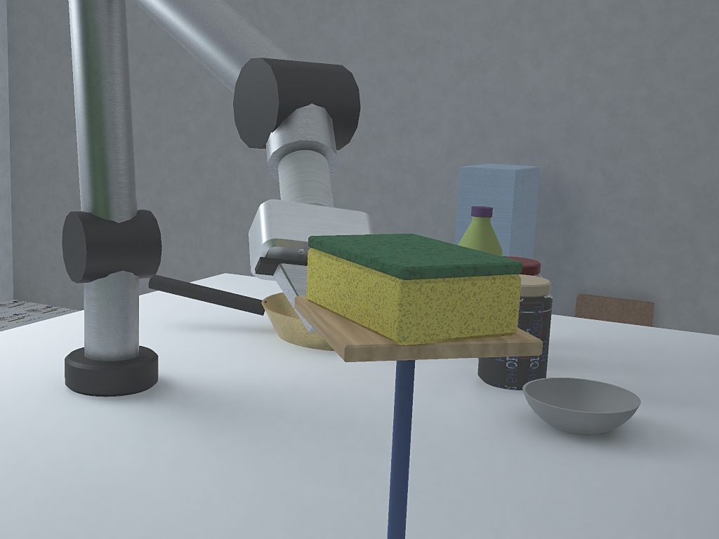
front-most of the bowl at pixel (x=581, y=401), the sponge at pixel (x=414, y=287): sponge
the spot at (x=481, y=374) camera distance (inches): 42.0
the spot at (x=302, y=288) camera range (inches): 25.7
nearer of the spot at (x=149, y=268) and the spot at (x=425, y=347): spot at (x=425, y=347)
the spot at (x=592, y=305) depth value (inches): 140.3
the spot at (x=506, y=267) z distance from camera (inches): 16.3
